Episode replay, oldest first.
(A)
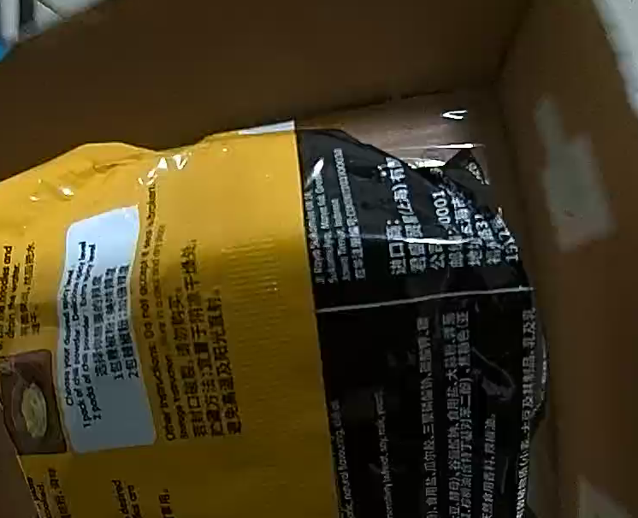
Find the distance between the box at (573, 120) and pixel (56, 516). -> 12.6 cm
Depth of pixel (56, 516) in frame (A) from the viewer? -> 6.8 cm
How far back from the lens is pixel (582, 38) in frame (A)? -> 8.8 cm
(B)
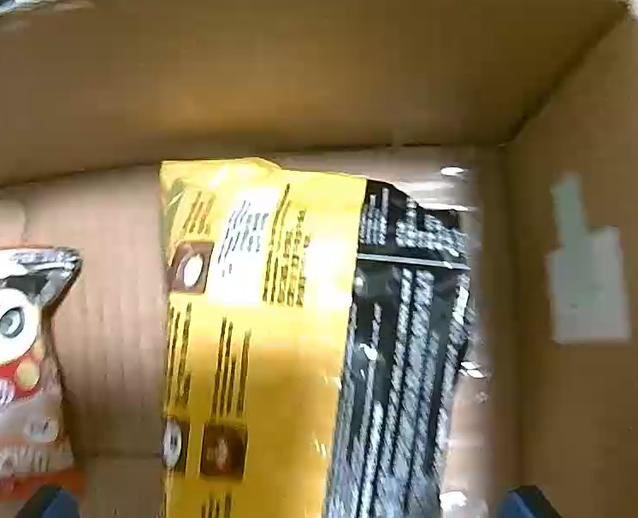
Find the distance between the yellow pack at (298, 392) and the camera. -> 16.0 cm
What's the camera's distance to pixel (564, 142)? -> 16.4 cm
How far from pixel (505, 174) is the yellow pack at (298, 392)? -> 12.4 cm
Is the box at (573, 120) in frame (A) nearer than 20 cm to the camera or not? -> Yes
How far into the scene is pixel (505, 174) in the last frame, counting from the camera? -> 20.9 cm
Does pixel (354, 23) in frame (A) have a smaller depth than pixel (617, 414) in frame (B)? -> Yes
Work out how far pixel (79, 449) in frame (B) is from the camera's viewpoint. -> 19.2 cm
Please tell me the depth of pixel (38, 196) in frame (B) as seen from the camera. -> 20.8 cm
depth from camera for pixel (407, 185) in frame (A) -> 7.2 cm
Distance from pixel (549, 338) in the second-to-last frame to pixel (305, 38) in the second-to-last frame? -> 10.6 cm
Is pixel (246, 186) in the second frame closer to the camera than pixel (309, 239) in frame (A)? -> No
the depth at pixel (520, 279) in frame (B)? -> 19.9 cm
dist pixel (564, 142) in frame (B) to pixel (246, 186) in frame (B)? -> 10.9 cm
